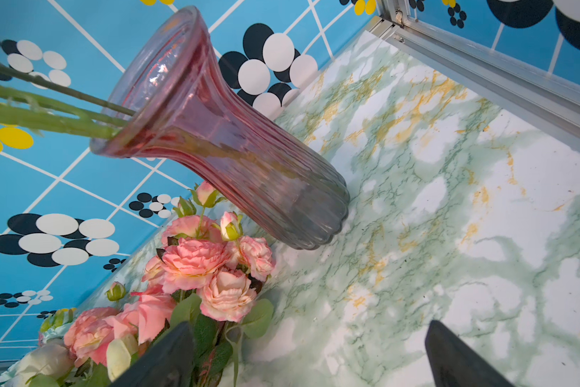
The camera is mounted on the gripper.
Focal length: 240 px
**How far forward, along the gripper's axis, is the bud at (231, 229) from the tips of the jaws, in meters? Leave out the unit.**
0.169

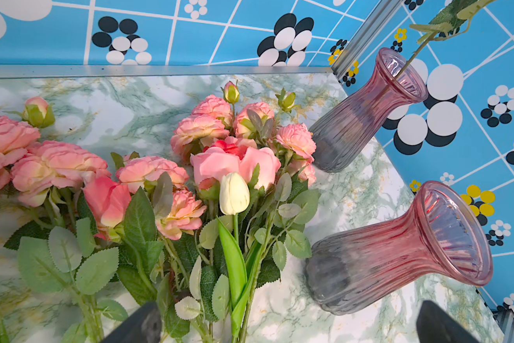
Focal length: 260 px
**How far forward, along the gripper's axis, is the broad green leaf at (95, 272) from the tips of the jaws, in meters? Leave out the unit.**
0.114

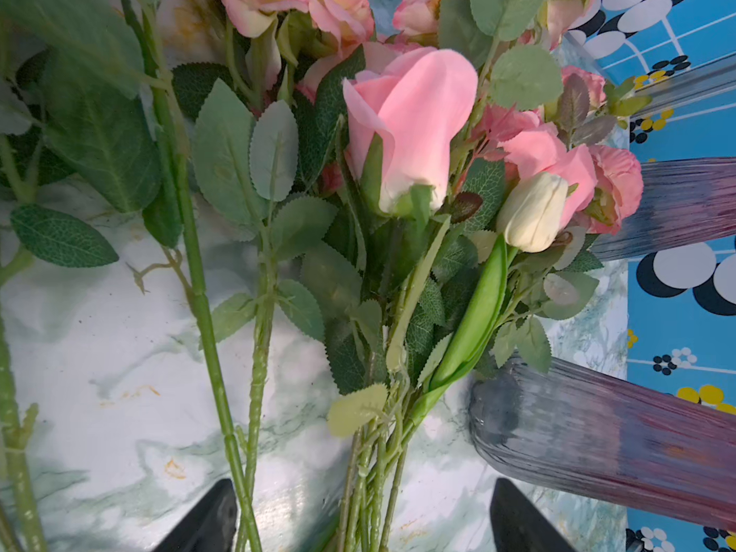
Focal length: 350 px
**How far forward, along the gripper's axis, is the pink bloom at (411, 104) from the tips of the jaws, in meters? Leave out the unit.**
0.099

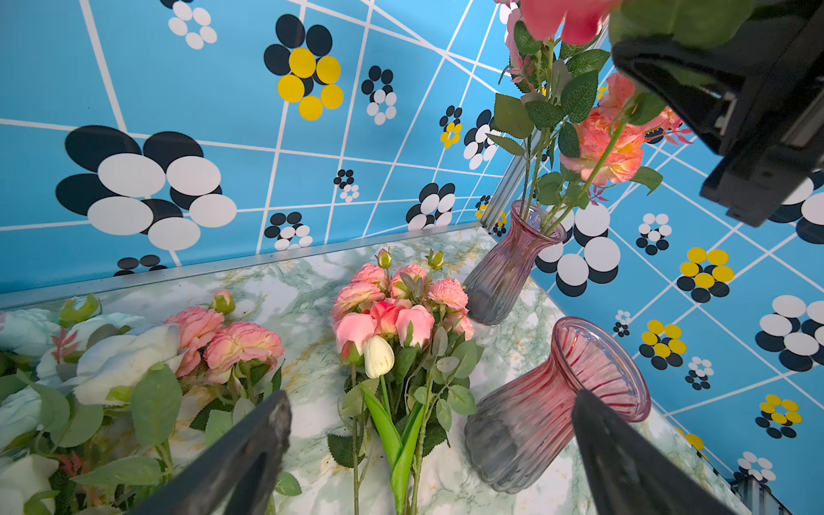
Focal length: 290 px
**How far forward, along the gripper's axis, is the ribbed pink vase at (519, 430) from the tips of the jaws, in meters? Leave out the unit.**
0.139

